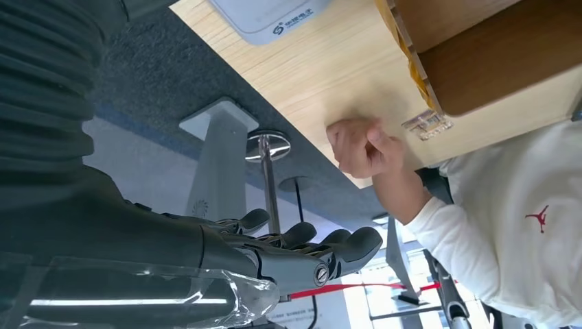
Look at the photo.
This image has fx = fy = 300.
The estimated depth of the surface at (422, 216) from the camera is 625 millimetres.
